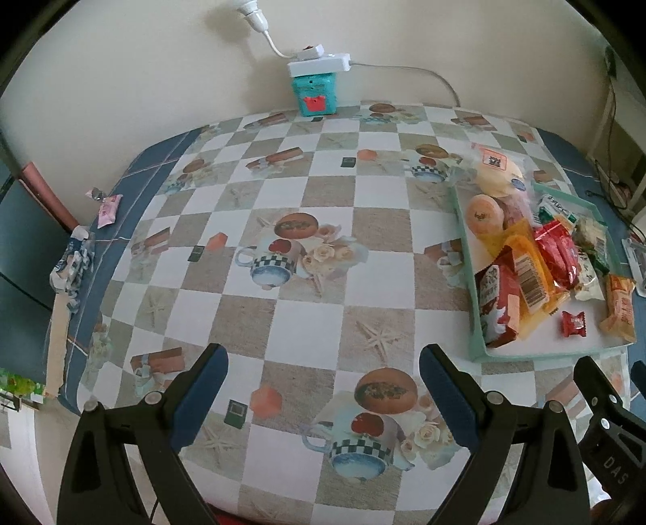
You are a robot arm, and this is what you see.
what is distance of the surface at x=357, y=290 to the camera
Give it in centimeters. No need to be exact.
23 centimeters
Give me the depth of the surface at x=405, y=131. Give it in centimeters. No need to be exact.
35 centimeters
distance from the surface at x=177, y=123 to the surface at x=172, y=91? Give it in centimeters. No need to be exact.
10 centimeters
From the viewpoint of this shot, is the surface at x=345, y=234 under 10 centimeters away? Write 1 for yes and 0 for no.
0
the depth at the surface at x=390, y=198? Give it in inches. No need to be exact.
11 inches
